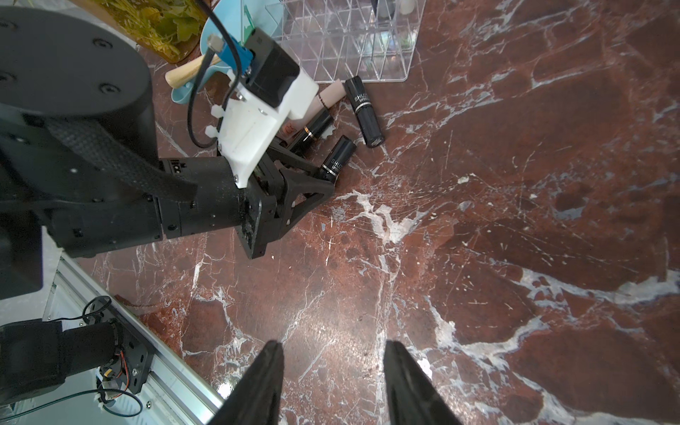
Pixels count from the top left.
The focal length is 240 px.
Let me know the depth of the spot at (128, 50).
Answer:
About 0.113 m
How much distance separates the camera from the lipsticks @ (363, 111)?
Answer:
About 0.251 m
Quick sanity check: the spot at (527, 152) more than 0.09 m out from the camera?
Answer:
Yes
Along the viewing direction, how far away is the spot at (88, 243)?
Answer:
About 0.142 m
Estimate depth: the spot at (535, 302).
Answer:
About 0.187 m
